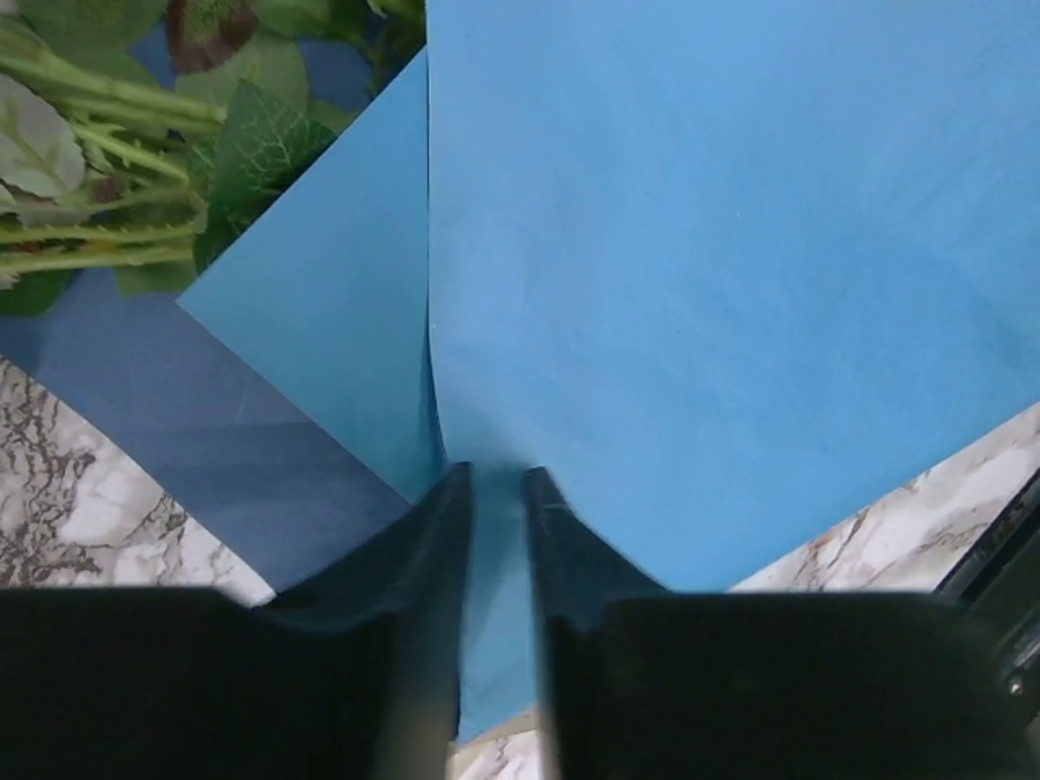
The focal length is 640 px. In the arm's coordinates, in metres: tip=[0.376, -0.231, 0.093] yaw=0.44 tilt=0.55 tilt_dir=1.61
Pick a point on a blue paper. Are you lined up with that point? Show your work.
Blue paper: at (735, 231)
Spot straight below the gripper: (491, 464)
Offset right in the picture ≈ 0.069 m
Offset up in the picture ≈ 0.051 m
Picture right, in the arm's axes = (cos(yaw), sin(yaw)) = (cos(0.44), sin(0.44)) = (0.905, 0.426)
Picture up, in the arm's axes = (-sin(yaw), cos(yaw)) = (-0.426, 0.905)
Move = offset right * picture right + offset up * picture up = 0.069 * (0.905, 0.426) + 0.051 * (-0.426, 0.905) = (0.041, 0.076) m
New position = tip + move = (0.376, -0.231) + (0.041, 0.076) = (0.417, -0.155) m
Length of the move = sqrt(0.041^2 + 0.076^2) = 0.086 m
Lined up (within 0.02 m)? 0.086 >= 0.02, so no
